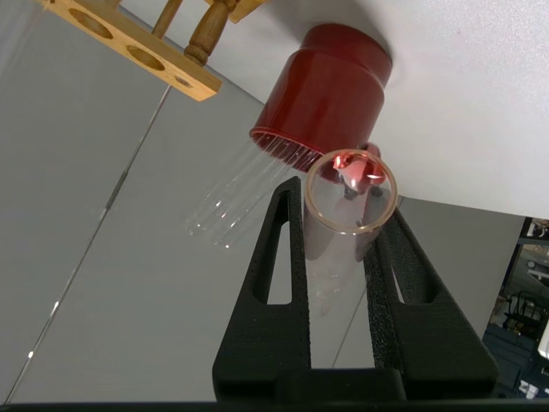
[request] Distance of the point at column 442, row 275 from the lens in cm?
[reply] 72.3
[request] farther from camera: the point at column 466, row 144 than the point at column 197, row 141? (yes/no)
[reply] No
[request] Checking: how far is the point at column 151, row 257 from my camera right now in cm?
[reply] 44.8
